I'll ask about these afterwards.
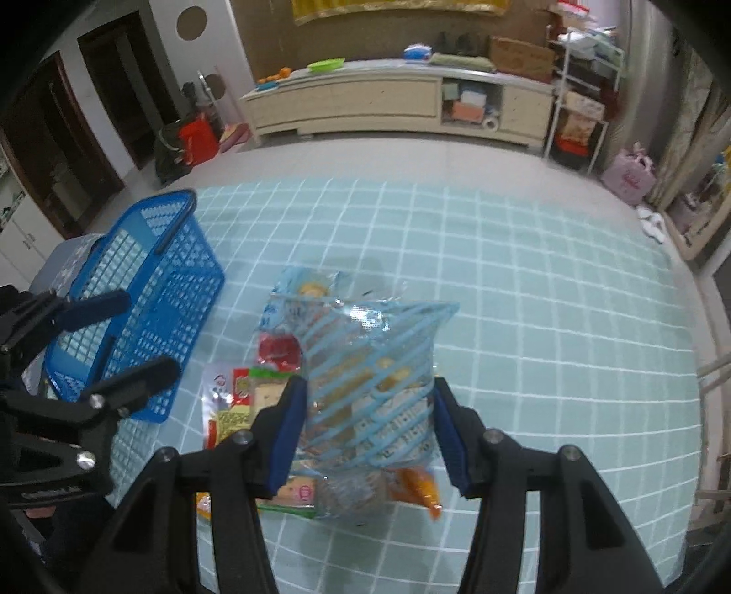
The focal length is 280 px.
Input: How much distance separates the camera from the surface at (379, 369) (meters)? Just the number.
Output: 0.103
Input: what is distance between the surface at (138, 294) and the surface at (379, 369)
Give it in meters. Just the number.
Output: 0.212
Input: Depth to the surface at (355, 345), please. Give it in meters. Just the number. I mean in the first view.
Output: 0.103
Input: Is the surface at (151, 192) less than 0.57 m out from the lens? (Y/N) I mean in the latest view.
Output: N
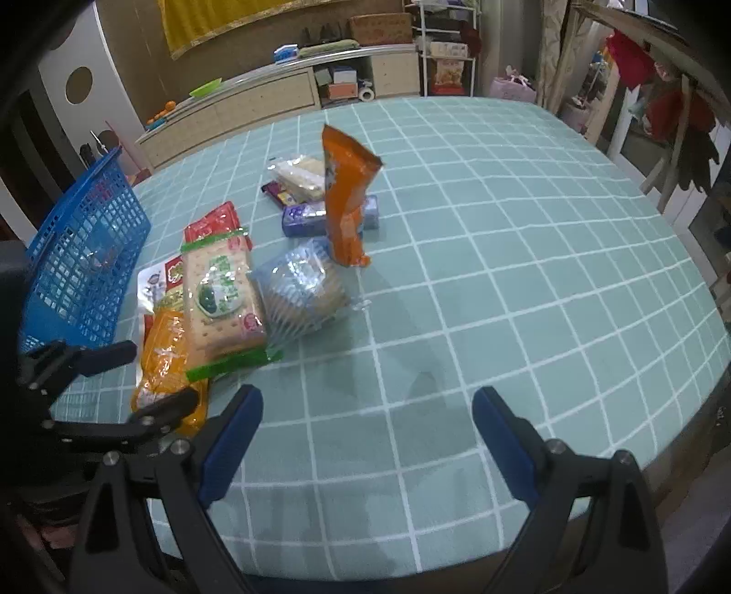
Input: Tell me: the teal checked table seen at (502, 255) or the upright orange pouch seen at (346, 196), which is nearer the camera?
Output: upright orange pouch
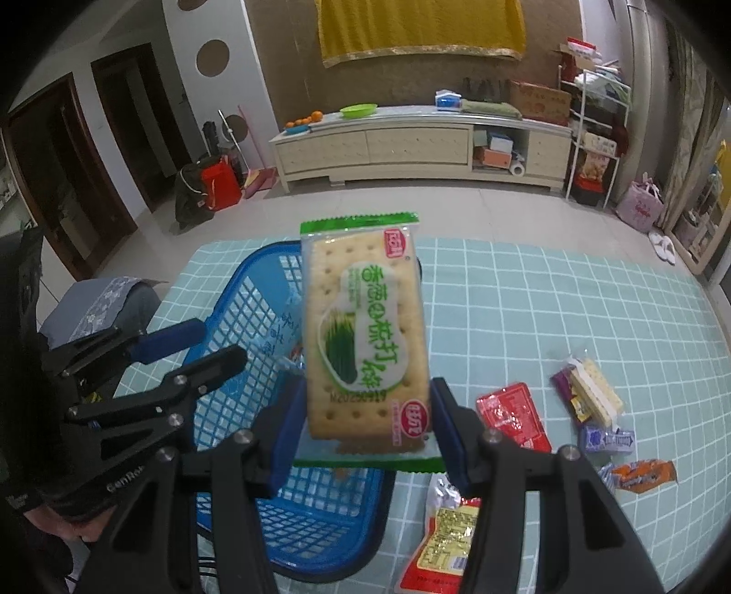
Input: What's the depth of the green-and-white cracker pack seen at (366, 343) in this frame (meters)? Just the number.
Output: 0.116
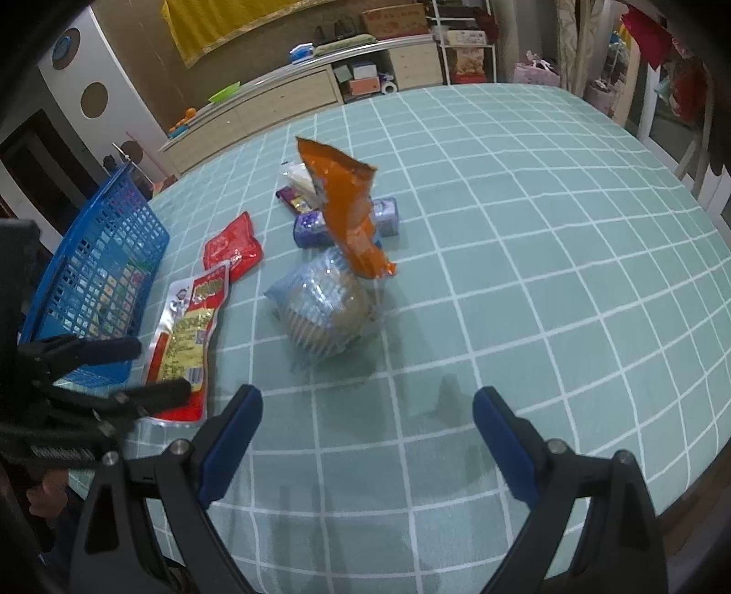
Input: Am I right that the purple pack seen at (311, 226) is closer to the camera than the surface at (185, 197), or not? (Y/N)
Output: Y
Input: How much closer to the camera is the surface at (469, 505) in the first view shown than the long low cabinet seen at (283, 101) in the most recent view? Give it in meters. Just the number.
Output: 0.917
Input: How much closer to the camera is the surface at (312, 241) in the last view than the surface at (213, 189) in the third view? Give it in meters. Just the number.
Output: 1.241
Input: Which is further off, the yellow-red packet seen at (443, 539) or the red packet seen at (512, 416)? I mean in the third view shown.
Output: red packet
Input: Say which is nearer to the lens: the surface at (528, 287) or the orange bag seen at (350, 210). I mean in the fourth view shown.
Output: orange bag seen at (350, 210)
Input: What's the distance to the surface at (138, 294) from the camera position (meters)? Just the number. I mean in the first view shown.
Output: 0.176
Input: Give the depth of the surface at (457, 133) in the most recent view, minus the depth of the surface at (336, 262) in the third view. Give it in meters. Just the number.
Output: 0.107
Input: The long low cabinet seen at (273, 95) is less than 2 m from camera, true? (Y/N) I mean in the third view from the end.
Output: Y
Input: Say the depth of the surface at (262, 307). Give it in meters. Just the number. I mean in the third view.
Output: 0.277
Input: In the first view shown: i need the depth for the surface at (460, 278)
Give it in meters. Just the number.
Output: 0.272
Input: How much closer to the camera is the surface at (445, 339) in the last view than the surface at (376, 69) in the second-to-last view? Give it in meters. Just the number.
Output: 0.990
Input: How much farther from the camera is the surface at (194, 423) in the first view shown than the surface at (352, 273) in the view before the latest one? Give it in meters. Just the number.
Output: 0.094
